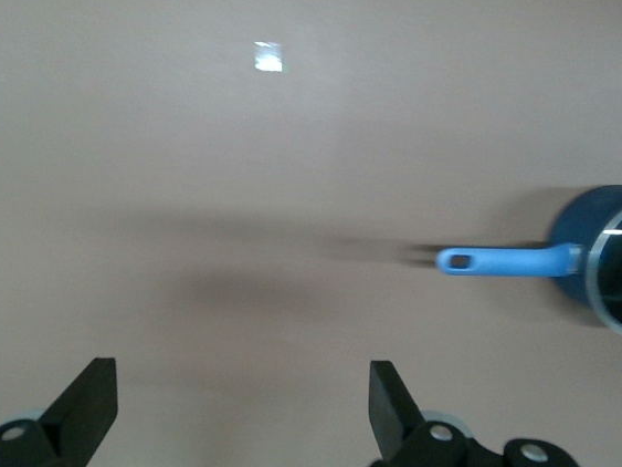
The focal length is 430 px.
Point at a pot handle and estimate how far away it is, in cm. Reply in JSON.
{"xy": [501, 259], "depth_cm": 44.1}
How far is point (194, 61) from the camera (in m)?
0.49
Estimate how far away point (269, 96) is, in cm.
50.3
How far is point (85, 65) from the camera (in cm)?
49.3
